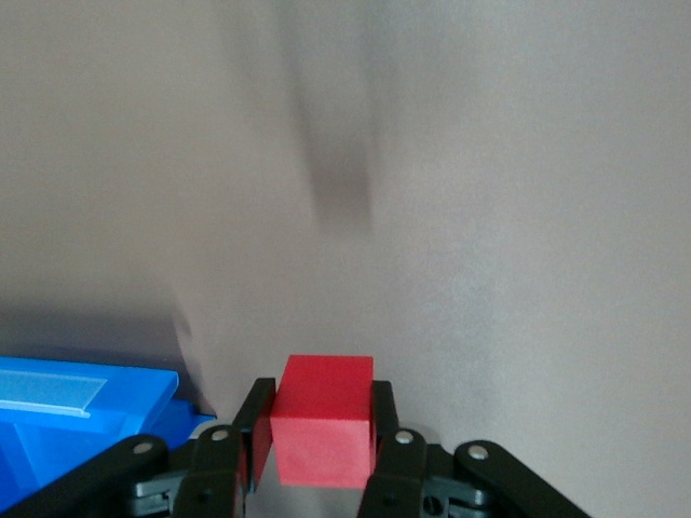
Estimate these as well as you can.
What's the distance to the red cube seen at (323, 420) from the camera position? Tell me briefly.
That's 13.3 cm.
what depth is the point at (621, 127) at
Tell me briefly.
Somewhere near 20.9 cm.
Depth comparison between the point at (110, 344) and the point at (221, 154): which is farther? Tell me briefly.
Farther: the point at (110, 344)
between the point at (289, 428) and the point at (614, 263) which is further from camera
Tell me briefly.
The point at (614, 263) is more distant.
